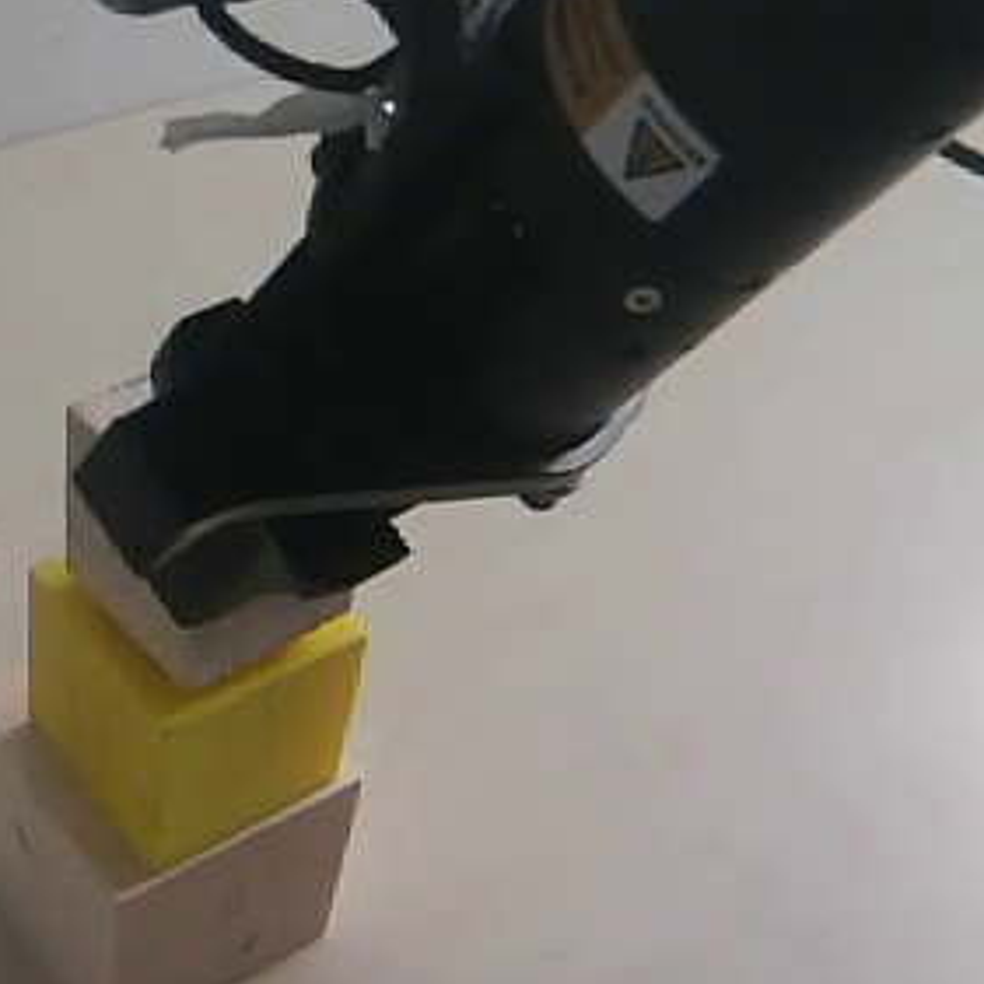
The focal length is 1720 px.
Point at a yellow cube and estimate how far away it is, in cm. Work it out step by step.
Location: (187, 768)
Opposite edges: (32, 700), (342, 757)
Size in pixels = √((342 - 32)² + (757 - 700)²) = 315 px
Physical size ≈ 8.2 cm
Depth = focal length × physical size / size in pixels = 1720 × 8.2 / 315 = 44.8 cm
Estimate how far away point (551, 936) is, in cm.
53.4
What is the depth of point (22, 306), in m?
0.704
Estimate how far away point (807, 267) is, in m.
0.800
